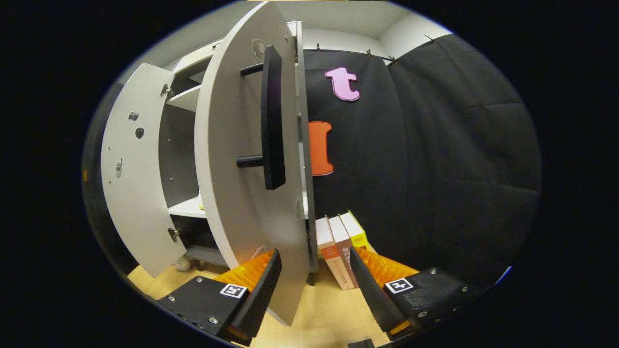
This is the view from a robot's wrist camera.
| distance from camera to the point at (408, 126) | 72.6 centimeters. |
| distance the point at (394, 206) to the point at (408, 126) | 53.7 centimeters. |
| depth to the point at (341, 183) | 74.2 centimeters. |
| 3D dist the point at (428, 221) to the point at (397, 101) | 84.1 centimeters. |
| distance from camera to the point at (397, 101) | 72.3 centimeters. |
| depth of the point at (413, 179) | 74.5 centimeters. |
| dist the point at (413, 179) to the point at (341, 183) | 44.2 centimeters. |
